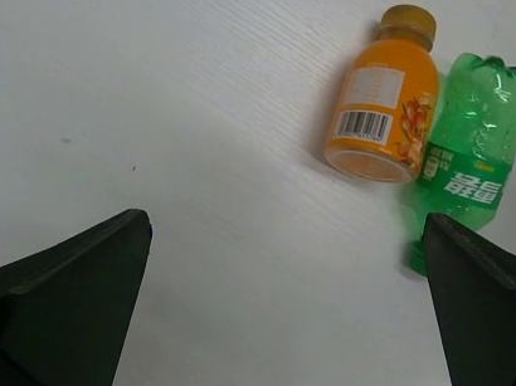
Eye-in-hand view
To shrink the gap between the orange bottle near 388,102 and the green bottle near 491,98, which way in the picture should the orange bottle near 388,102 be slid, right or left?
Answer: right
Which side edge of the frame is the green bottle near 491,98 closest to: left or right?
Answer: right
